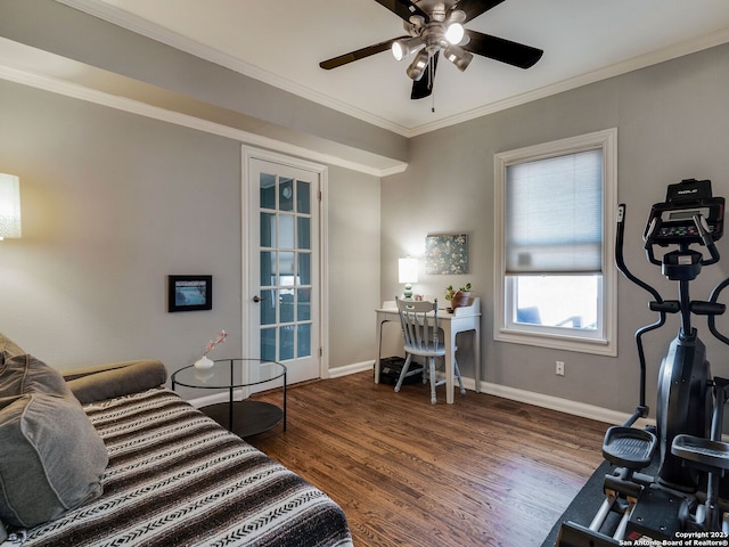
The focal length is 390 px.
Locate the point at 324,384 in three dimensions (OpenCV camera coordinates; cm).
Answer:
(-41, 112, 389)

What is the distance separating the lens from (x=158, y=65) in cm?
253

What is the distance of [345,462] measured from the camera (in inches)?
91.7

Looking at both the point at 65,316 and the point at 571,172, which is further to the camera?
the point at 571,172

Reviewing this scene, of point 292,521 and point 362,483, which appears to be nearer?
point 292,521

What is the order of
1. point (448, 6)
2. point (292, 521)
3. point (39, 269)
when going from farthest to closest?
point (39, 269) → point (448, 6) → point (292, 521)

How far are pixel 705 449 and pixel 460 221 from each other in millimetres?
2592

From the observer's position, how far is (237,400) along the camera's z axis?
11.0 ft

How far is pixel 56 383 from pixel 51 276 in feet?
4.81

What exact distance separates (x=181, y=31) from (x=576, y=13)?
2452mm

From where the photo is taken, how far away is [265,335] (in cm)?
363

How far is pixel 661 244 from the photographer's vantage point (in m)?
2.08

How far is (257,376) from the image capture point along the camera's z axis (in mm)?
2920

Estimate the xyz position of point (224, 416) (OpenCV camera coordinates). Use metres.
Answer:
(-0.97, 1.00, 2.69)

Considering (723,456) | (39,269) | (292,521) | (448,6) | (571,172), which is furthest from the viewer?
(571,172)

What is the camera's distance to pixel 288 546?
1015mm

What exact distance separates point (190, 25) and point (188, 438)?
242cm

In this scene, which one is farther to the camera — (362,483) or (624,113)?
(624,113)

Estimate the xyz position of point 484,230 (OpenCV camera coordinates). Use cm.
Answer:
(113, -40, 363)

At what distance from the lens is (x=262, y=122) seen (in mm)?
3111

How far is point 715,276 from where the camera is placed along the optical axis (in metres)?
2.49

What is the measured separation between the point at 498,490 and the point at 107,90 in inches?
136

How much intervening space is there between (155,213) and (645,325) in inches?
146
